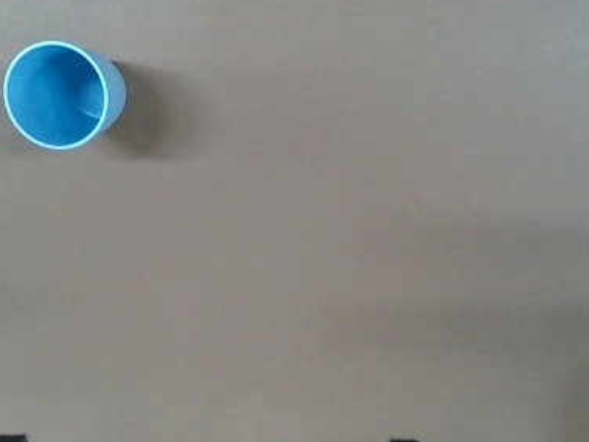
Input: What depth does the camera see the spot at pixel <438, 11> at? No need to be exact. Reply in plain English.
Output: The camera sees the spot at pixel <438, 11> at a depth of 53 centimetres.
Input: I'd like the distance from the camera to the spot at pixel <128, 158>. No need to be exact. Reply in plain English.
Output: The estimated depth of the spot at pixel <128, 158> from the camera is 56 centimetres.
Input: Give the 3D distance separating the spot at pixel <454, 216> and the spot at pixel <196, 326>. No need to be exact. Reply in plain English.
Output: The distance from the spot at pixel <454, 216> to the spot at pixel <196, 326> is 27 centimetres.
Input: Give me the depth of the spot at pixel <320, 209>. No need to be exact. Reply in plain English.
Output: The spot at pixel <320, 209> appears at a camera distance of 57 centimetres.
